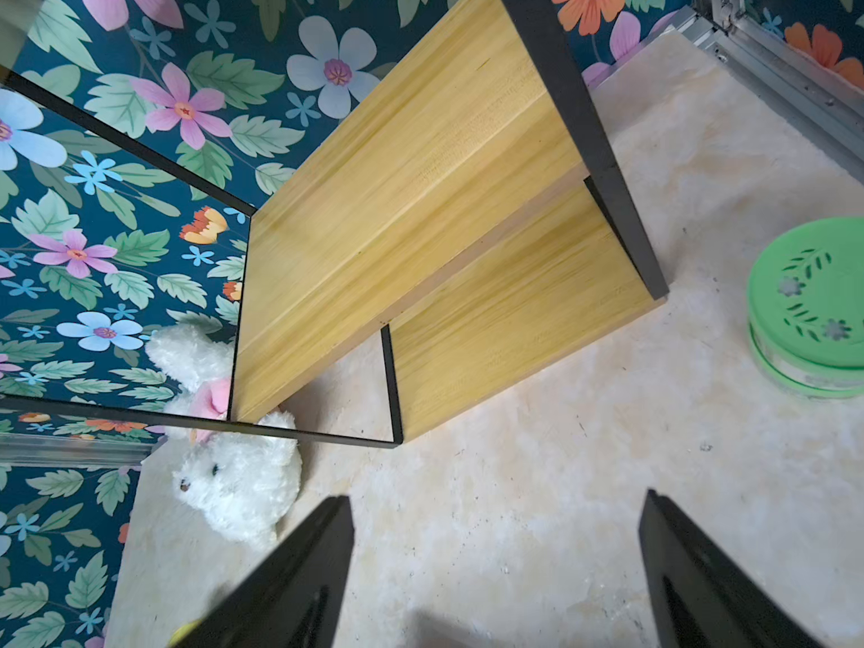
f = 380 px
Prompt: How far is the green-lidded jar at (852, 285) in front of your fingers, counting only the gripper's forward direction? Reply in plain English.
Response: The forward distance from the fingertips along the gripper's pointing direction to the green-lidded jar at (852, 285) is 9.0 centimeters.

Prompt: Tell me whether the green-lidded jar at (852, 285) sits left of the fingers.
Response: Nope

